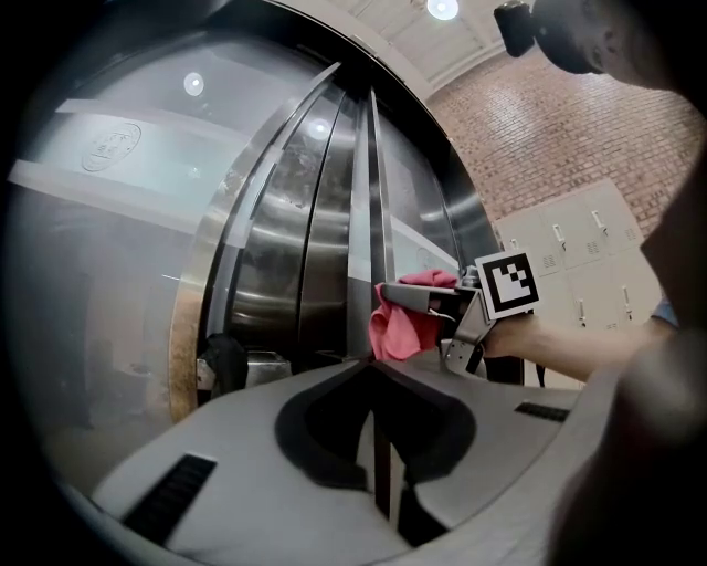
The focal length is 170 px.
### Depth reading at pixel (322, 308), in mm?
255 mm

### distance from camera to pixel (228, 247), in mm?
187 mm

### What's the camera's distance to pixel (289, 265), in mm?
238 mm

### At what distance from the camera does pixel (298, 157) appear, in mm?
291 mm

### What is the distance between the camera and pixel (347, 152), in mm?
404 mm

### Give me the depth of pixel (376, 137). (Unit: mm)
390 mm

